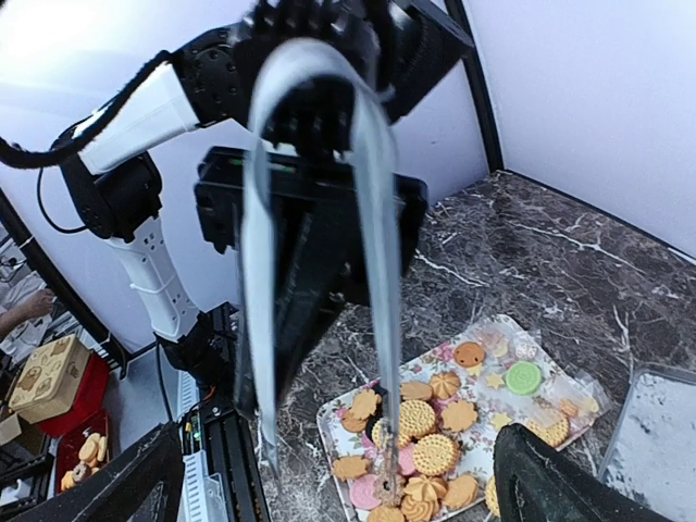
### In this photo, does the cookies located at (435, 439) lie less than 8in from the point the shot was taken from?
no

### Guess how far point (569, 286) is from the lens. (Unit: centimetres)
48.1cm

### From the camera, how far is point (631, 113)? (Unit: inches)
16.8in

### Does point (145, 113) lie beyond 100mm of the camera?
yes

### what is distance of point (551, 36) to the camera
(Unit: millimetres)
491mm

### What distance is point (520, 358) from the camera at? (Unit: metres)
0.422m

